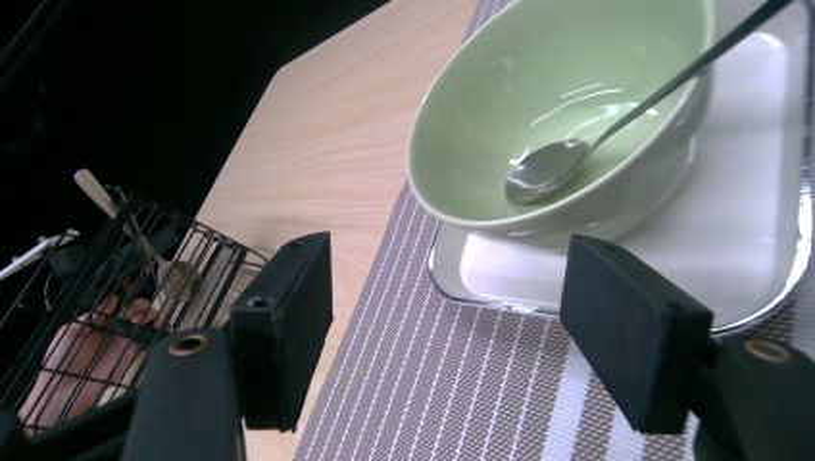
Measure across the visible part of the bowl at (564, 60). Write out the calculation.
Actual span ≈ 11.7 cm
Edge pixels: (414, 123), (696, 123)
Apparent span = 696 - 414 = 282 px
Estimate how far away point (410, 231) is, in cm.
28.2
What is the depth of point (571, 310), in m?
0.100
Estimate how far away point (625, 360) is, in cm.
7.7
